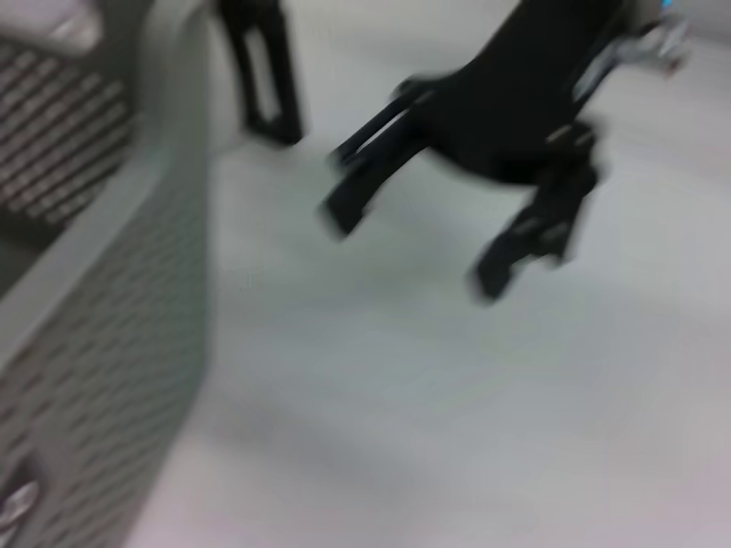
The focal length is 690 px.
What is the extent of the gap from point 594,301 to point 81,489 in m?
0.298

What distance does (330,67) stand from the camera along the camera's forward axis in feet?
1.826

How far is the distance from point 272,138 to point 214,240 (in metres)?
0.084

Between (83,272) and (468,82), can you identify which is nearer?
(83,272)

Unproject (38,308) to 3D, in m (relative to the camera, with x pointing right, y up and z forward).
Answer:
(-0.066, -0.006, 0.145)

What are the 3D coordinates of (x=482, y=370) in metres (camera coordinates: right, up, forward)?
(0.063, -0.046, 0.353)

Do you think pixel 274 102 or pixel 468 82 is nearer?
pixel 468 82

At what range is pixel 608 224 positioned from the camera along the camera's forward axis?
18.16 inches

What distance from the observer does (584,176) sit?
0.918ft

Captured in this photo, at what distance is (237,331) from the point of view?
13.65 inches

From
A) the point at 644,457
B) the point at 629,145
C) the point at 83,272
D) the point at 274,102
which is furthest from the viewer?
the point at 629,145

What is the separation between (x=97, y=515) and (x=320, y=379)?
13.2 centimetres

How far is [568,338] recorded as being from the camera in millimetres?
378

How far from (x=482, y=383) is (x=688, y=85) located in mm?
435

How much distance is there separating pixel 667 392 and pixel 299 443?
7.60 inches

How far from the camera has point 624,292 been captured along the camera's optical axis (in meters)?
0.413

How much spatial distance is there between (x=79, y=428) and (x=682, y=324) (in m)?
0.335

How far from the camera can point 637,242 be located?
1.481 ft

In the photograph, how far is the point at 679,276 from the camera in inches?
17.02

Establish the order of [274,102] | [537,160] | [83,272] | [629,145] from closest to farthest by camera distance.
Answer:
[83,272] < [537,160] < [274,102] < [629,145]

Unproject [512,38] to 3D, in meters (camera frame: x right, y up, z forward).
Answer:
(0.064, 0.101, 0.293)

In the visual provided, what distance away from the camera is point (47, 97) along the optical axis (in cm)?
29.1
